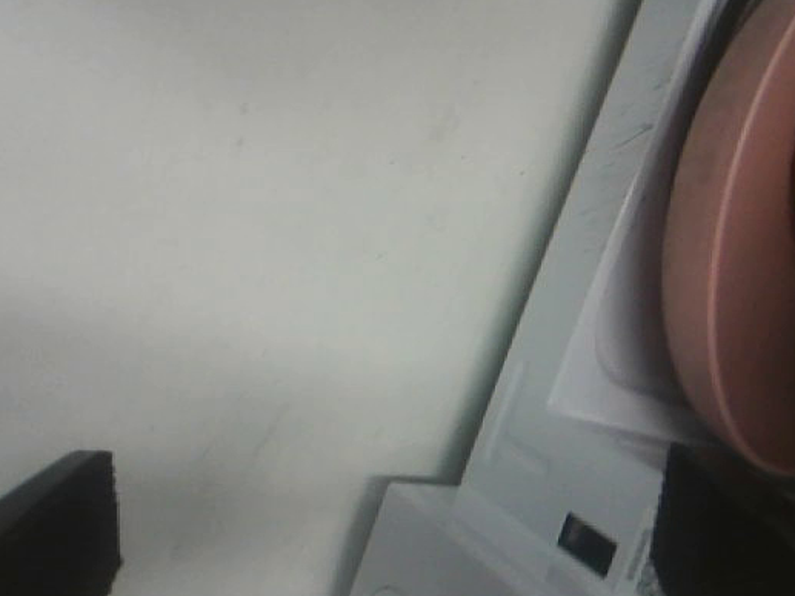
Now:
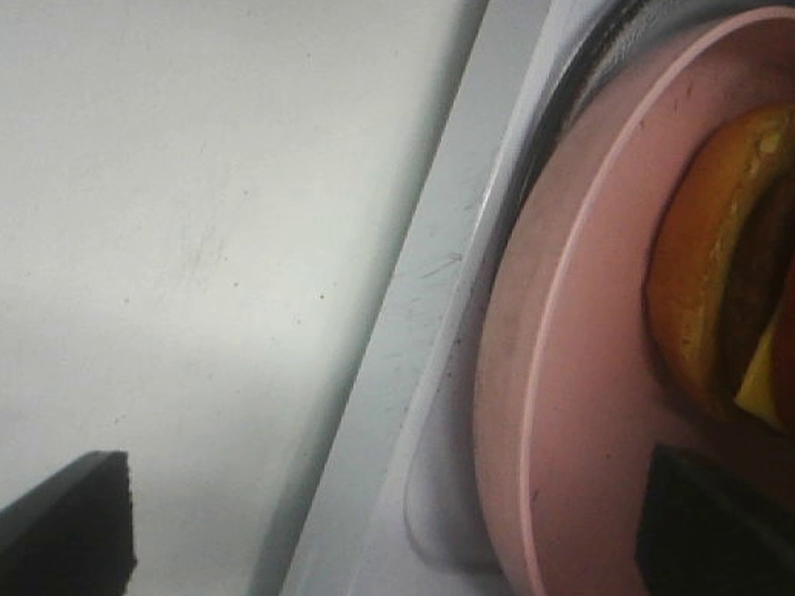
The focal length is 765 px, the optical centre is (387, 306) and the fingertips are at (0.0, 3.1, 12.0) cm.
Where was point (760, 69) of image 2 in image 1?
out of view
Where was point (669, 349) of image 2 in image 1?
out of view
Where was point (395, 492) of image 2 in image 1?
[591, 315]
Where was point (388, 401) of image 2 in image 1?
[585, 244]
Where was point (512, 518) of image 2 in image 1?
[697, 319]
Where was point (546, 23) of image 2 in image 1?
out of view
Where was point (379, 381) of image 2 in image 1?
[575, 232]
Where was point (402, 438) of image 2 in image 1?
[599, 270]
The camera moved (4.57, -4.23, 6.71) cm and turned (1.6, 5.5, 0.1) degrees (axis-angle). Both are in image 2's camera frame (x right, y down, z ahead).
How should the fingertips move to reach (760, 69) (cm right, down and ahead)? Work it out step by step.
Match in image 1: out of view, so can't triangulate
Estimated depth ≈ 25.7 cm
Right of the camera = (x − centre x) × depth / focal length = (760 − 387) × 25.7 / 765 = 12.5 cm
Down from the camera = (y − centre y) × depth / focal length = (69 − 306) × 25.7 / 765 = -8.0 cm
From the fingertips = (right, down, depth) − fingertips = (12.5, -8.0, 25.7) − (0.0, 3.1, 12.0) = (12.5, -11.1, 13.7) cm
Between the fingers? no
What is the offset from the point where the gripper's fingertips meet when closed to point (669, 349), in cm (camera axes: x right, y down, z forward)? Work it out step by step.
Match in image 1: out of view, so can't triangulate
Estimated depth ≈ 24.6 cm
Right of the camera = (x − centre x) × depth / focal length = (669 − 387) × 24.6 / 765 = 9.1 cm
Down from the camera = (y − centre y) × depth / focal length = (349 − 306) × 24.6 / 765 = 1.4 cm
From the fingertips = (right, down, depth) − fingertips = (9.1, 1.4, 24.6) − (0.0, 3.1, 12.0) = (9.1, -1.7, 12.6) cm
Between the fingers? no
